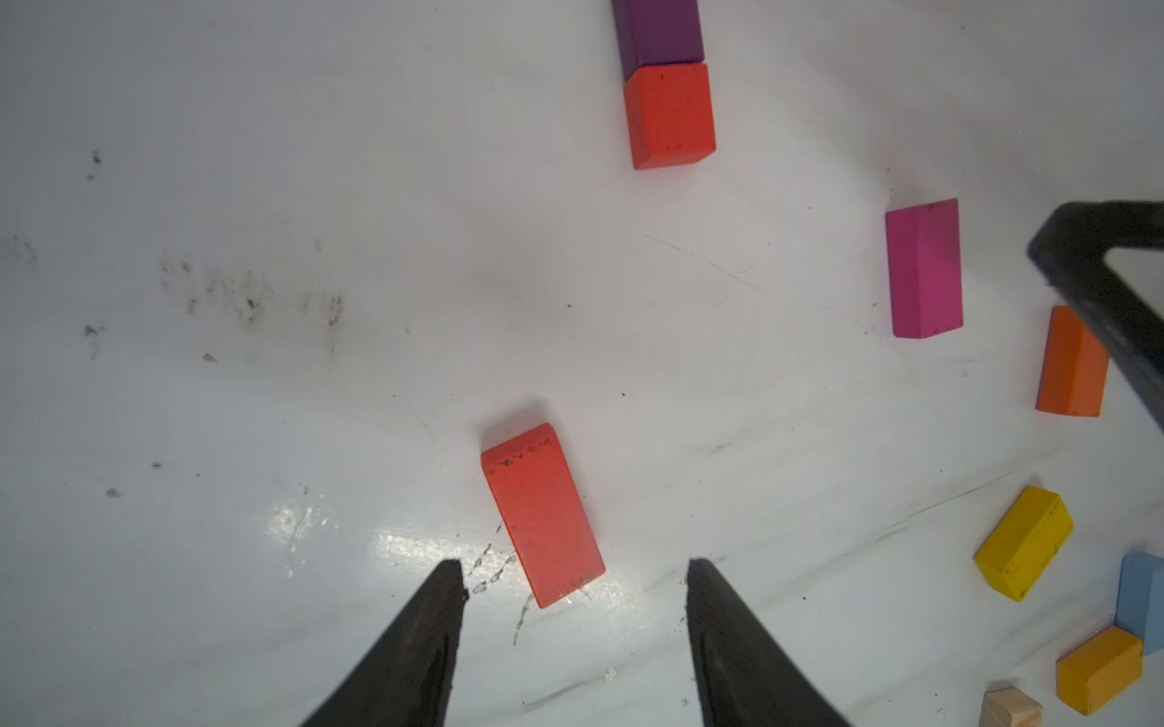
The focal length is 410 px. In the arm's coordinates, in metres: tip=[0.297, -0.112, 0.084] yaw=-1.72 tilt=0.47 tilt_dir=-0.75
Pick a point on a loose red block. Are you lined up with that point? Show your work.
Loose red block: at (542, 513)
Going straight down, the gripper lands at: (533, 485)
Error right in the picture ≈ 0.004 m
Error up in the picture ≈ -0.011 m
Picture right, in the arm's axes = (cos(yaw), sin(yaw)) = (cos(-1.72), sin(-1.72)) = (-0.149, -0.989)
Picture up, in the arm's axes = (-sin(yaw), cos(yaw)) = (0.989, -0.149)
Move = error right * picture right + error up * picture up = 0.004 * (-0.149, -0.989) + (-0.011) * (0.989, -0.149) = (-0.011, -0.002) m
Goal = tip + move = (0.297, -0.112) + (-0.011, -0.002) = (0.286, -0.114) m
Distance to move = sqrt((-0.011)^2 + (-0.002)^2) = 0.011 m
Lined up (within 0.02 m)? 0.011 < 0.02, so yes
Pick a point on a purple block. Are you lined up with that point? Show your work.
Purple block: at (658, 31)
Going straight down, the gripper lands at: (533, 485)
Error right in the picture ≈ 0.047 m
Error up in the picture ≈ 0.156 m
Picture right, in the arm's axes = (cos(yaw), sin(yaw)) = (cos(-1.72), sin(-1.72)) = (-0.149, -0.989)
Picture up, in the arm's axes = (-sin(yaw), cos(yaw)) = (0.989, -0.149)
Move = error right * picture right + error up * picture up = 0.047 * (-0.149, -0.989) + 0.156 * (0.989, -0.149) = (0.147, -0.070) m
Goal = tip + move = (0.297, -0.112) + (0.147, -0.070) = (0.444, -0.182) m
Distance to move = sqrt(0.147^2 + (-0.070)^2) = 0.163 m
Lined up (within 0.02 m)? 0.163 >= 0.02, so no
